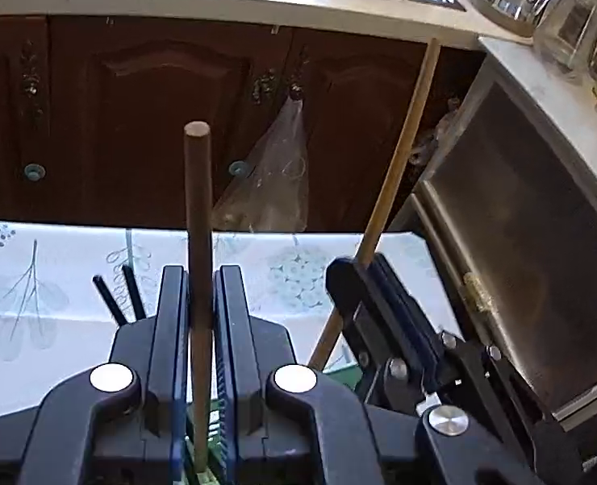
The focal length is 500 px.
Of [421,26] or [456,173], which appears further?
[456,173]

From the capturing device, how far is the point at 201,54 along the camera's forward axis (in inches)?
27.00

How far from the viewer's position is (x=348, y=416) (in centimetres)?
7.7

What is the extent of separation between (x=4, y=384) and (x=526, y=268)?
0.762 meters

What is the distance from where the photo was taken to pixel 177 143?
0.802 m

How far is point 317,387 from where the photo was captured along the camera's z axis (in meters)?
0.083

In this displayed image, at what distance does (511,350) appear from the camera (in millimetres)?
798

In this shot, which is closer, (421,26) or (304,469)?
(304,469)

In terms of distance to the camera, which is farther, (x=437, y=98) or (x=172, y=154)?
(x=437, y=98)

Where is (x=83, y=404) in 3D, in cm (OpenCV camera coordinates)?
(-3.3, 2.7, 7.1)

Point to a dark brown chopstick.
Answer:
[198, 208]

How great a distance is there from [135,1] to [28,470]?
25.47 inches

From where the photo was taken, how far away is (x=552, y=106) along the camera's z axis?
0.707 m

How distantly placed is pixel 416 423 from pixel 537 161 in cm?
77.4

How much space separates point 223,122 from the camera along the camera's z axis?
800mm

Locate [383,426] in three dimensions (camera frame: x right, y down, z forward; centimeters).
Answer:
(1.6, 3.2, 8.1)

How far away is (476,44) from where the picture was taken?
0.816 meters

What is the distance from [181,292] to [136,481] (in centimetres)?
4.8
